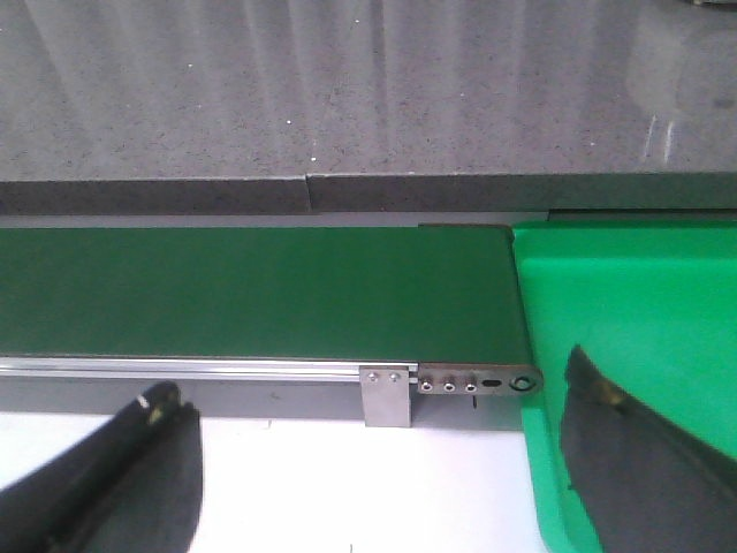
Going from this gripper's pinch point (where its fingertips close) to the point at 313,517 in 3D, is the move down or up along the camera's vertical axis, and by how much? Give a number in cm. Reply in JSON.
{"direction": "down", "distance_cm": 13.4}

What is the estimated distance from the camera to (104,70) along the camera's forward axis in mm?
750

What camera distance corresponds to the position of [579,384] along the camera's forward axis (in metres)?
0.106

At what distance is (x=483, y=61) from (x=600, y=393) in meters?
0.671

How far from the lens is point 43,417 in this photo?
1.465ft

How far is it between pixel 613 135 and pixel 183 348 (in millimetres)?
428

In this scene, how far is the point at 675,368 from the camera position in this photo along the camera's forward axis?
44.1 centimetres

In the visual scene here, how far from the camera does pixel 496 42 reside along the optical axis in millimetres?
751

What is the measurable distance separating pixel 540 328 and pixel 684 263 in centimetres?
16.3

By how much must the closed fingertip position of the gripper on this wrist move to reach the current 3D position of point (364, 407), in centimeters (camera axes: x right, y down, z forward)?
(-0.3, 7.1, 28.8)

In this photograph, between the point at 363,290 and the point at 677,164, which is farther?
the point at 677,164

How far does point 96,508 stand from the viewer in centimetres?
7.9

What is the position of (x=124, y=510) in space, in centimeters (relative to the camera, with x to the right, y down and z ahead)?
(-3.6, 3.8, 8.7)

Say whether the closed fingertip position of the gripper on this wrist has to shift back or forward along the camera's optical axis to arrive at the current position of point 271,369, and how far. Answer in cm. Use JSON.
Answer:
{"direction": "forward", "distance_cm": 26.8}

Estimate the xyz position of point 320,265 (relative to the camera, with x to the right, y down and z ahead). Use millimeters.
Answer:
(-35, 2, 454)

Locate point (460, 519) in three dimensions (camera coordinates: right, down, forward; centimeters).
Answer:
(6.1, 16.4, 36.5)

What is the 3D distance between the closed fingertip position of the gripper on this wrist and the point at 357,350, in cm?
27.0

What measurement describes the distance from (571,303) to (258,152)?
0.326 meters

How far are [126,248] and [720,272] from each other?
20.77 inches

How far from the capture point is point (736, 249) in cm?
52.3

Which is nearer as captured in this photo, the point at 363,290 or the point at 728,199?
the point at 363,290

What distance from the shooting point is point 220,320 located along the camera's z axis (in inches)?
16.33

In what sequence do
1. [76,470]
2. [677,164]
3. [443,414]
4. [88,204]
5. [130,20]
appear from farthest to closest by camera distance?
[130,20], [88,204], [677,164], [443,414], [76,470]

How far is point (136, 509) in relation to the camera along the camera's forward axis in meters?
0.090

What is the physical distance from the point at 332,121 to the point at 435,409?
325 mm

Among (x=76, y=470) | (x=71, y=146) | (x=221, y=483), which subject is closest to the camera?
(x=76, y=470)

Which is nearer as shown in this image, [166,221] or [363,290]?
[363,290]
